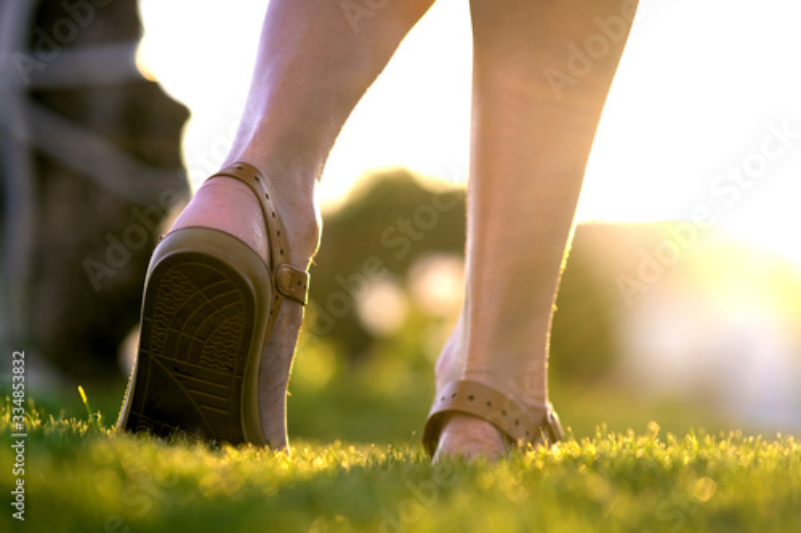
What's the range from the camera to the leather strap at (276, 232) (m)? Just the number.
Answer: 0.88
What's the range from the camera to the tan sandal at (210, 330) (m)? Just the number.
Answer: 0.85
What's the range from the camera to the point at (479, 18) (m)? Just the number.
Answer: 0.92
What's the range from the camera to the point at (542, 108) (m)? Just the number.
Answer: 0.92
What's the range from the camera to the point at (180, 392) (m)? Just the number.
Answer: 0.86
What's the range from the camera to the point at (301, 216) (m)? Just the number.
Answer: 0.90
